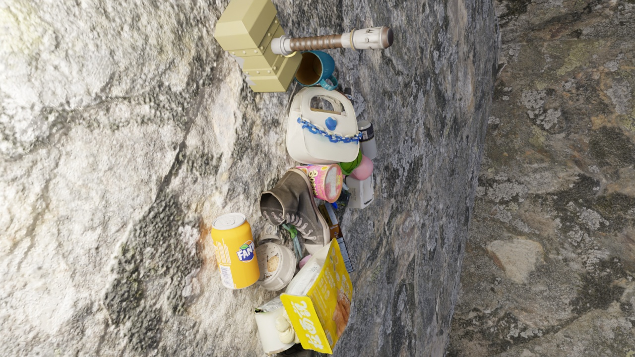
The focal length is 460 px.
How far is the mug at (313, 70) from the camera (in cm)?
112.2
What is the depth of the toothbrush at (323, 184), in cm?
124.3
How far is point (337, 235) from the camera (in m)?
1.27
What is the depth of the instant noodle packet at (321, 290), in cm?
105.4
